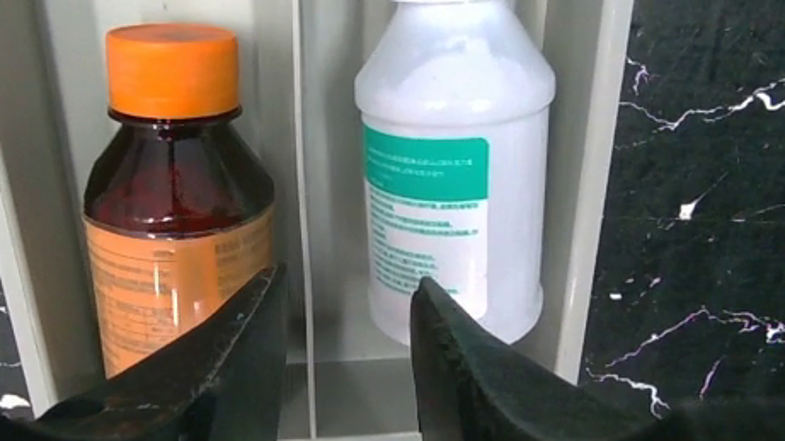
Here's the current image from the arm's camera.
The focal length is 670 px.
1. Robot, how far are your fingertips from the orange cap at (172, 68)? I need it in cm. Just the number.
6.1
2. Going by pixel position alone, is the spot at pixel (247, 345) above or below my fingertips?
below
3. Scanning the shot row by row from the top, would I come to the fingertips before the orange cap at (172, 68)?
no
